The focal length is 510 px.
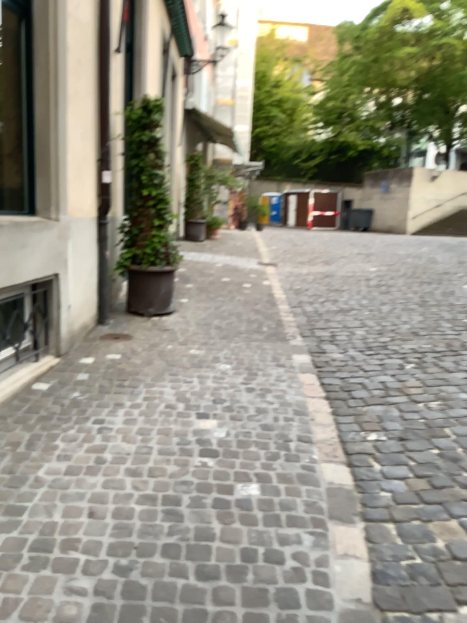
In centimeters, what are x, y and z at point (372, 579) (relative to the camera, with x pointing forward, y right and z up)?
(192, 52, -101)

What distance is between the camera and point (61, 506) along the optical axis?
2191 mm

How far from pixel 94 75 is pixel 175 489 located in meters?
3.54

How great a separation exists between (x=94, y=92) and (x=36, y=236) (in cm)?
170

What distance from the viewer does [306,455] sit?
9.06 feet

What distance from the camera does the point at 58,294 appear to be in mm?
3846

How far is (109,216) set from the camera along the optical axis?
16.0 ft

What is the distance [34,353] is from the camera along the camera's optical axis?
3791mm

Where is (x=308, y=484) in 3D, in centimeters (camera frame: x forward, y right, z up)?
(249, 36, -85)

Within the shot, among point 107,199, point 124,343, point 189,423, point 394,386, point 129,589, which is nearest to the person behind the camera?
point 129,589

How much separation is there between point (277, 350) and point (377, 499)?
2130 mm

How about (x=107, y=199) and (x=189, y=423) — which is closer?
(x=189, y=423)

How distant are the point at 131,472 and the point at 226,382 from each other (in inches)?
49.9

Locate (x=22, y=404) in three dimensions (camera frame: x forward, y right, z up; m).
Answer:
(3.11, -1.29, -0.57)

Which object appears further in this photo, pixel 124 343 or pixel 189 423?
pixel 124 343

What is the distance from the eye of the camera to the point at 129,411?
10.2 ft

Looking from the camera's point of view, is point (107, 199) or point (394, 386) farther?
point (107, 199)

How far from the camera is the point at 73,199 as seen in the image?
390cm

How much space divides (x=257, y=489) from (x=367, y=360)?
218 cm

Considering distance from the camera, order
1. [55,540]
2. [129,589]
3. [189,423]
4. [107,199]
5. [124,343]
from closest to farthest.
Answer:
1. [129,589]
2. [55,540]
3. [189,423]
4. [124,343]
5. [107,199]

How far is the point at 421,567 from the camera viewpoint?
1.98 meters

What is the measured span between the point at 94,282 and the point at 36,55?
177cm

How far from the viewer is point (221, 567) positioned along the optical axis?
191 centimetres
